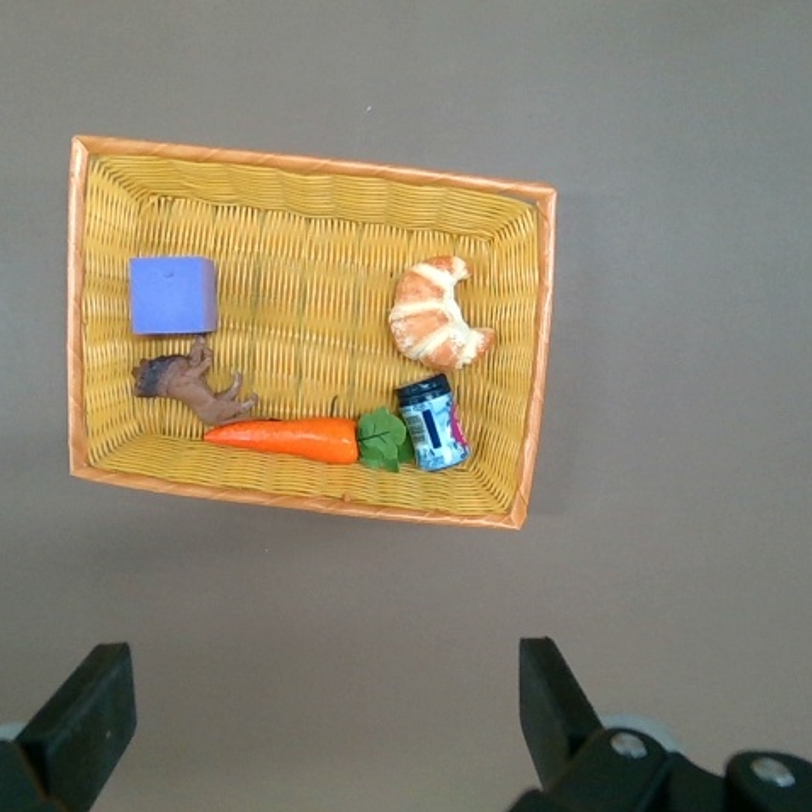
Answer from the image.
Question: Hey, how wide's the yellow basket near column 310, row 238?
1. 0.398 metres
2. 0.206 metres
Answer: 1.

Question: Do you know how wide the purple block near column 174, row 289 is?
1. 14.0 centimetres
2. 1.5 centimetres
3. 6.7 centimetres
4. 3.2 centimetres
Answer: 3.

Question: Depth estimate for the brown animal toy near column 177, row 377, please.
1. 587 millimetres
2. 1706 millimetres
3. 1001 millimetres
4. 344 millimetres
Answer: 1.

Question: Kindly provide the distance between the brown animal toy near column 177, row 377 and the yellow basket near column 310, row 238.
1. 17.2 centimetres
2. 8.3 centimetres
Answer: 1.

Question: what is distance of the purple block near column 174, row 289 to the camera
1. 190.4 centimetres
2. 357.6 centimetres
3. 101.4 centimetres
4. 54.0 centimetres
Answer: 4.

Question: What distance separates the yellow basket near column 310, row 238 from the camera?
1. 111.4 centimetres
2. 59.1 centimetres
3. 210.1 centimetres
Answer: 2.

